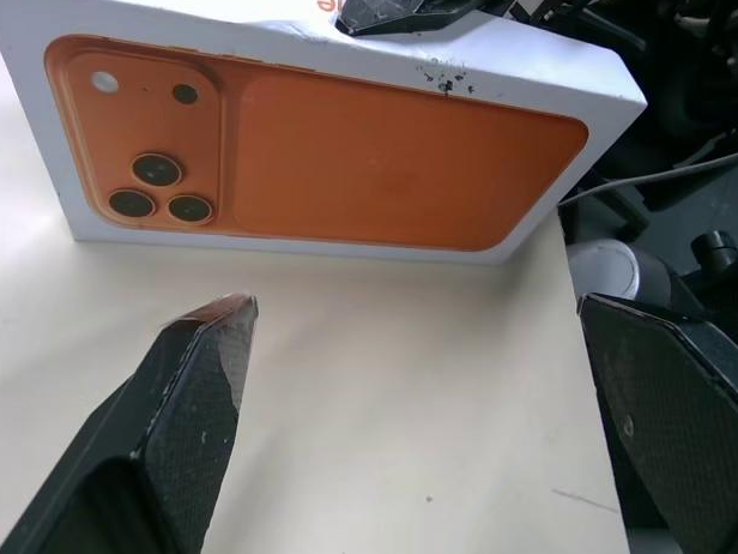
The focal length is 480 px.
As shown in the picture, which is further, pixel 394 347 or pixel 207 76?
pixel 394 347

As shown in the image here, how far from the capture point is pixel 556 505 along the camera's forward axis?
0.17 meters

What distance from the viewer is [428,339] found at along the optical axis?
186mm

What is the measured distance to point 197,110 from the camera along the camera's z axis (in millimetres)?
128

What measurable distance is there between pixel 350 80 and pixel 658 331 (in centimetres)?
9.5

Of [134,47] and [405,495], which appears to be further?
[405,495]

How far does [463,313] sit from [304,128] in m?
0.10

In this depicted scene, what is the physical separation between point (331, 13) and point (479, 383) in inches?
5.35

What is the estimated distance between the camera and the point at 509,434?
0.17 m

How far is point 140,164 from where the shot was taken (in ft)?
0.46

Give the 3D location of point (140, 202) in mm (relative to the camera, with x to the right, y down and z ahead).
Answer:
(-76, -25, 155)

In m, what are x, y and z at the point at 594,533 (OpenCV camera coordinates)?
(0.078, 0.089, 0.163)

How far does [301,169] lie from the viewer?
0.496 ft

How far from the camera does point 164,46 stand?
0.366ft

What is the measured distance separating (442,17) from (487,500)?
153 millimetres

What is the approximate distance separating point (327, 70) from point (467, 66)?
3.8 cm

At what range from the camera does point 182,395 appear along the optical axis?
2.50 inches

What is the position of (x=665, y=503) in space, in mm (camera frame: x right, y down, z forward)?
(47, 36, 75)

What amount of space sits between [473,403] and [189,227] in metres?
0.12

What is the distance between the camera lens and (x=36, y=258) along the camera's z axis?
0.530 ft

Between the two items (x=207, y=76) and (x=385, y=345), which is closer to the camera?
(x=207, y=76)
